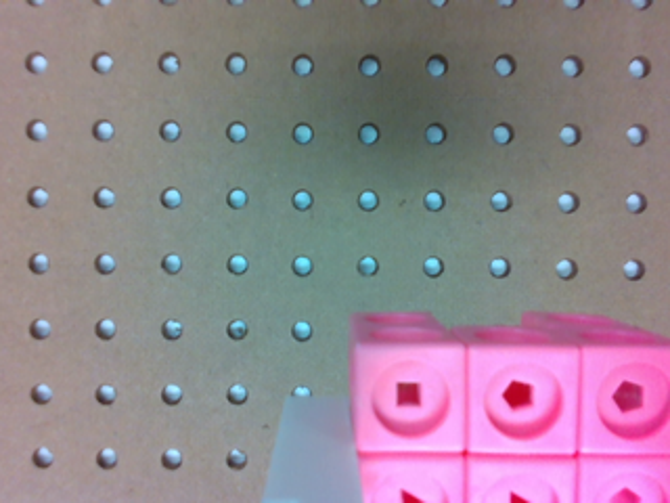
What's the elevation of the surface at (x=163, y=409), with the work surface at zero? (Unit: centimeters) 0.0 cm
